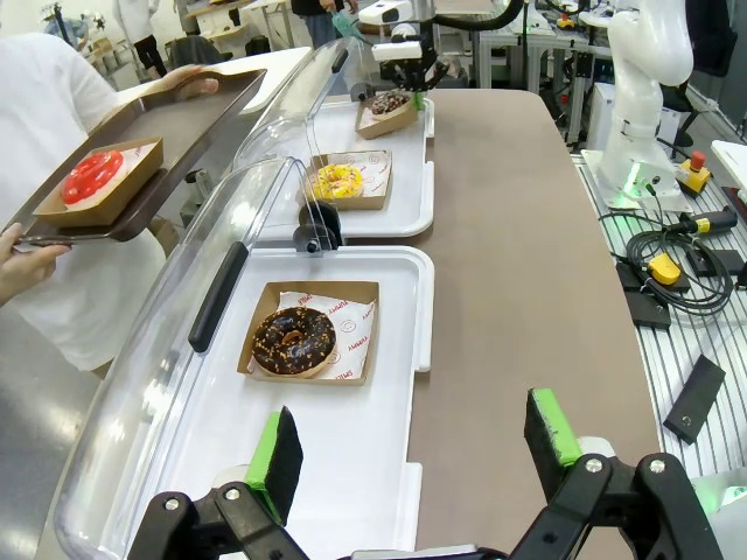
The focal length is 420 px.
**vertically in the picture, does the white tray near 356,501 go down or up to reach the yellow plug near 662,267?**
Up

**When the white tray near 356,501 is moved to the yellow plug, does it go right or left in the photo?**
Right

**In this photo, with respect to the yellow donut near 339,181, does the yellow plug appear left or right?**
Right

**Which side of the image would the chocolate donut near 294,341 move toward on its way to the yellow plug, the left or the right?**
Right

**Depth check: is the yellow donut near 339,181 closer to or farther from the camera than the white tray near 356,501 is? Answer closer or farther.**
Farther

